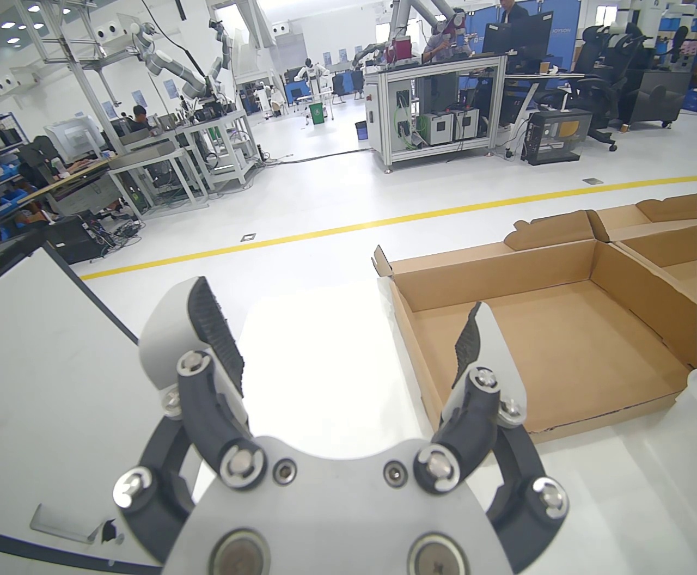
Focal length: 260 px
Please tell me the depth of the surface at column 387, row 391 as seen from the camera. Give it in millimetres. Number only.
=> 319
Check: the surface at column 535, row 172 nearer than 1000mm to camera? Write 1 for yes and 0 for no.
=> 0
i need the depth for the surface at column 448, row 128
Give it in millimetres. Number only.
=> 2654
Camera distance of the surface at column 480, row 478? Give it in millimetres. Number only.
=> 231
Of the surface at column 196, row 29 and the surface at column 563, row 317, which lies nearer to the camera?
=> surface at column 563, row 317
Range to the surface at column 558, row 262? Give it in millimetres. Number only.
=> 377
